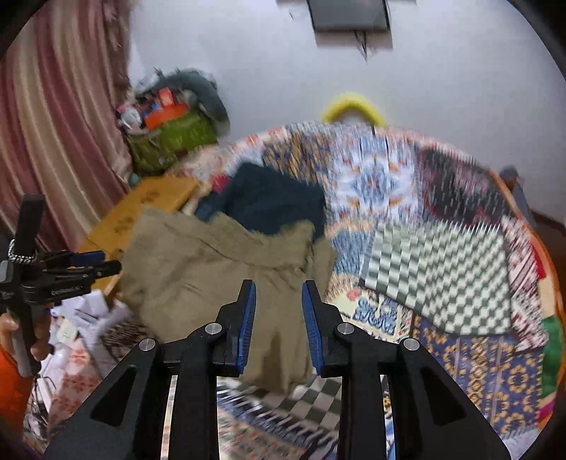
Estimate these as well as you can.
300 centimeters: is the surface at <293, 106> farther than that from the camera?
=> nope
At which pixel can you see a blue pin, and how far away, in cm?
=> no blue pin in this image
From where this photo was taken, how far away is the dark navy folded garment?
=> 38.6 centimeters
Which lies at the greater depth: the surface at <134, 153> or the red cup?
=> no red cup in view
